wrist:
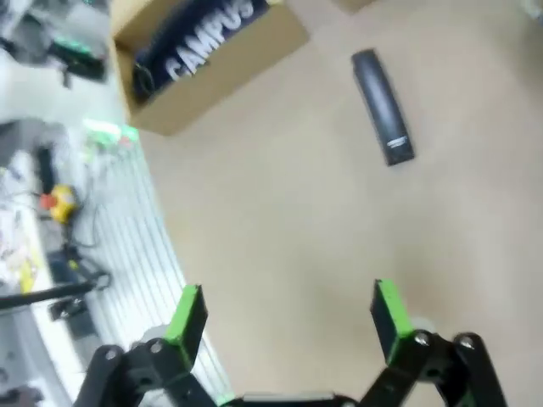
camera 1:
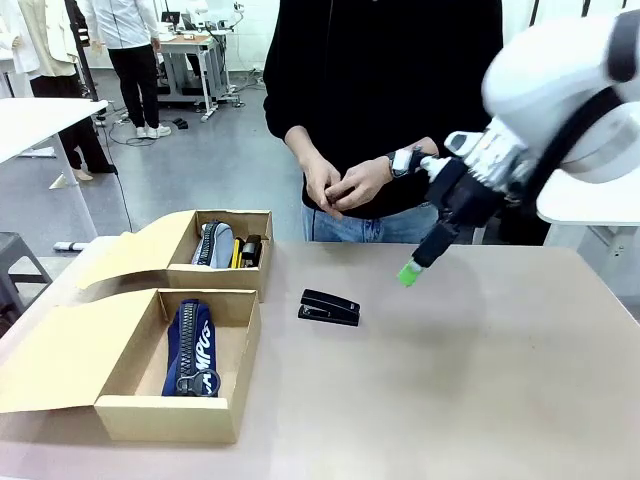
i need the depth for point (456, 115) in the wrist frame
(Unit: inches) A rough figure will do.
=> 11
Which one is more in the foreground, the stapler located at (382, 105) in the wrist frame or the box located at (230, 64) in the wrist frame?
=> stapler
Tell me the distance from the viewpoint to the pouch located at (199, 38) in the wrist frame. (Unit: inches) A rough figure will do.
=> 14
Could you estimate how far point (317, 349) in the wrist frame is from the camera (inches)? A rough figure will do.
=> 13
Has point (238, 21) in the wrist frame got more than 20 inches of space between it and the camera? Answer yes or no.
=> No.
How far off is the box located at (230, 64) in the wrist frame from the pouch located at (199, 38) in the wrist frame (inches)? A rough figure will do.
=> 3
